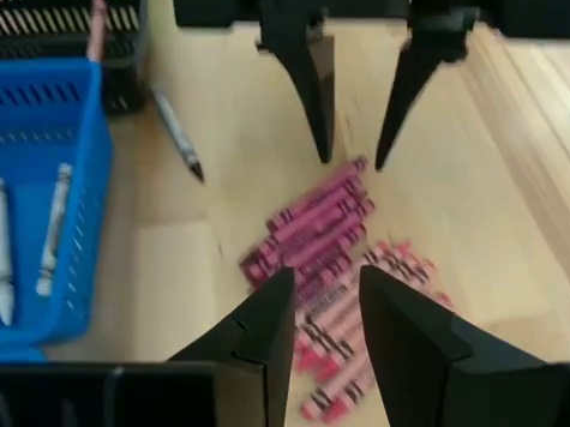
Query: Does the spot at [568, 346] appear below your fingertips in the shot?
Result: yes
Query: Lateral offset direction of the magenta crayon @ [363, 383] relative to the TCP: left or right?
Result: right
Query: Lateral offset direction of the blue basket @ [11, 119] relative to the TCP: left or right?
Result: left
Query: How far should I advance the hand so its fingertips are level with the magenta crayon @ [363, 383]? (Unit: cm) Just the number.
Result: 5.1
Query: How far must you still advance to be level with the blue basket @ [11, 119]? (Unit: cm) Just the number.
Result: 14.1
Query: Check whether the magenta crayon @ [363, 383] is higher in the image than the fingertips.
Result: no
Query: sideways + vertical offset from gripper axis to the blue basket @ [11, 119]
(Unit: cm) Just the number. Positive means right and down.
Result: (-18.1, -2.7)
